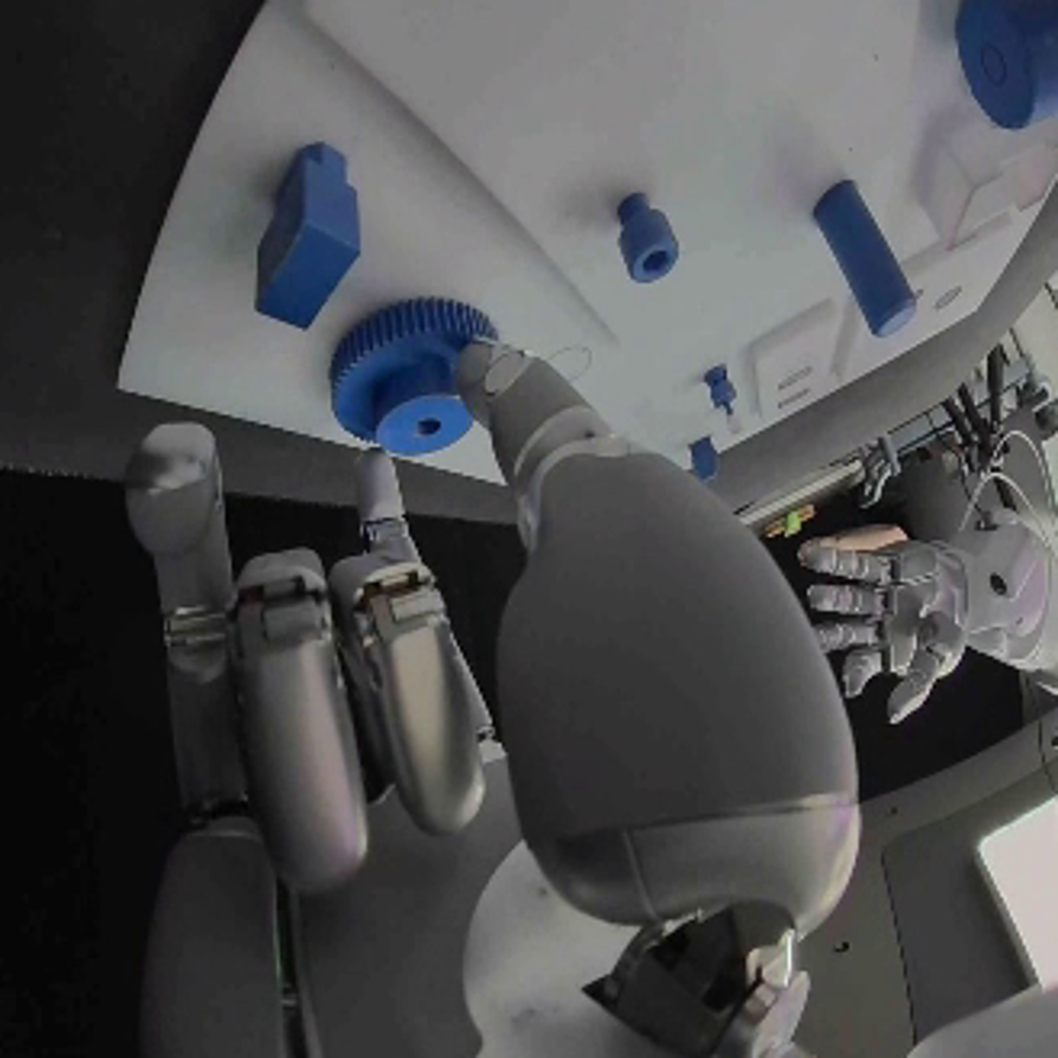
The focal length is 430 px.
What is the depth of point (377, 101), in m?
0.070
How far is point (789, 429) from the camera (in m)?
0.368
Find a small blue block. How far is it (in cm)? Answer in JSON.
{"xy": [303, 233], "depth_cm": 6.5}
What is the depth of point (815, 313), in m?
0.179
